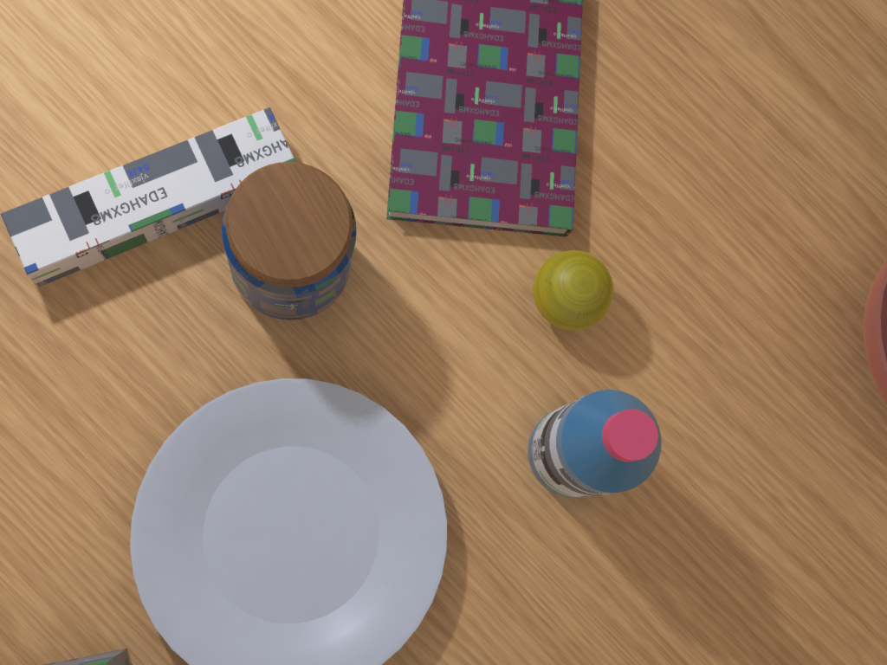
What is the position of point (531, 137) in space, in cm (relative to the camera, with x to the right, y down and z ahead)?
(6.4, -14.3, 79.4)

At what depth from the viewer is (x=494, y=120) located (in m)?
0.792

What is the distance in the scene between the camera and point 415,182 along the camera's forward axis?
776 mm

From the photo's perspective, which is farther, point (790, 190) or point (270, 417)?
point (790, 190)

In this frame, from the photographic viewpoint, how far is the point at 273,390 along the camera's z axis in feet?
2.412

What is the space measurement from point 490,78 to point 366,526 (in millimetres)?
336

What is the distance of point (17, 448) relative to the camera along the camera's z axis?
28.64 inches

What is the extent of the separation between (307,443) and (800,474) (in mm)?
360

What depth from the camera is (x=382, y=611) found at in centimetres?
72.7

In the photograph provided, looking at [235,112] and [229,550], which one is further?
[235,112]

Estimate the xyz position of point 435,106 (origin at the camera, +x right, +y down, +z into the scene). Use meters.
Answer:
(-0.006, -0.164, 0.788)

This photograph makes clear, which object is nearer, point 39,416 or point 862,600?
point 39,416

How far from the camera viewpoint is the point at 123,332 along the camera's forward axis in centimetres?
75.0

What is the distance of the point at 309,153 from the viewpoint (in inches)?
31.12

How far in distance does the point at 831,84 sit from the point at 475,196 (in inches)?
12.18

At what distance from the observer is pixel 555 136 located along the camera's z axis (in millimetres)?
797

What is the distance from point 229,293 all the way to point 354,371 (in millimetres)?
103
